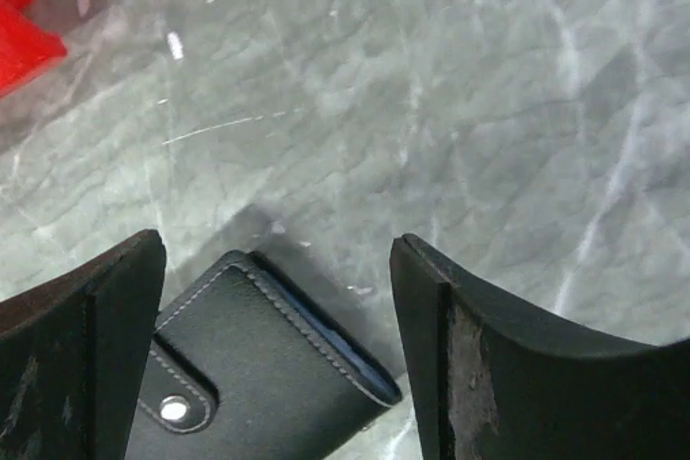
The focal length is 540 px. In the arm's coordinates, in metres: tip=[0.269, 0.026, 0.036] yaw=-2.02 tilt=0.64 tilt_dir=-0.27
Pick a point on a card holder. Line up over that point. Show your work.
Card holder: at (257, 385)
Spot straight below the gripper: (300, 207)
Error right in the image ≈ -0.012 m
Error up in the image ≈ -0.057 m
Image right, in the arm's axes = (cos(yaw), sin(yaw)) = (cos(-2.02), sin(-2.02)) = (-0.434, -0.901)
Image up, in the arm's axes = (-sin(yaw), cos(yaw)) = (0.901, -0.434)
Move = error right × image right + error up × image up = -0.012 × (-0.434, -0.901) + (-0.057) × (0.901, -0.434) = (-0.046, 0.036) m
Goal = tip + move = (0.269, 0.026) + (-0.046, 0.036) = (0.223, 0.062) m
Length of the move = √((-0.046)² + 0.036²) = 0.058 m
Lined up to begin with (within 0.02 m)? 0.058 ≥ 0.02, so no
